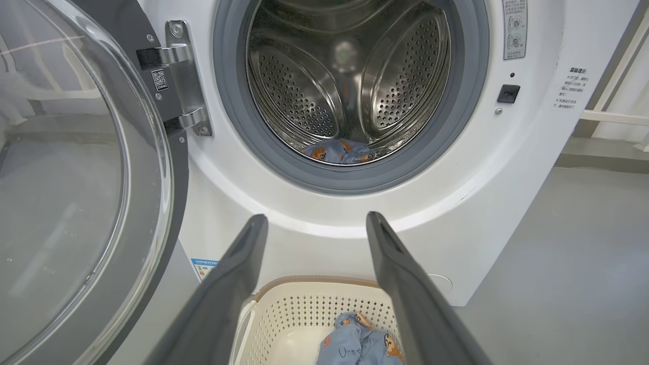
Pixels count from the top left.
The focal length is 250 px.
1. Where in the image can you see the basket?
(299, 309)
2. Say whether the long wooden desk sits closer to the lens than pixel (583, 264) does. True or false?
The camera can't see the long wooden desk from here.
